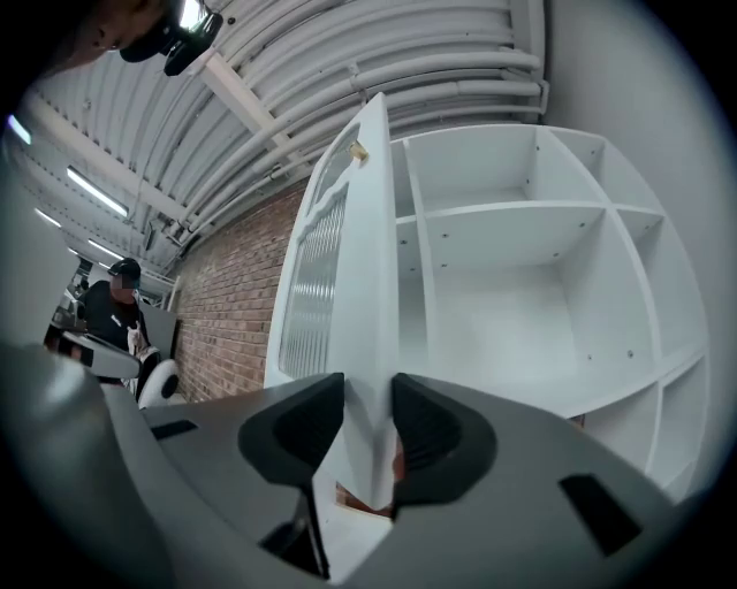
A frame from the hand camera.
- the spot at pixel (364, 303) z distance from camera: 12.6 centimetres
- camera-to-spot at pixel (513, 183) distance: 43.7 centimetres
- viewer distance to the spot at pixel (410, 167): 31.2 centimetres
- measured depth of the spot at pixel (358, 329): 12.3 centimetres
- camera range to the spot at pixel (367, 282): 12.9 centimetres
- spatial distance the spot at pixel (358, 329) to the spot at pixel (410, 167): 35.4 centimetres
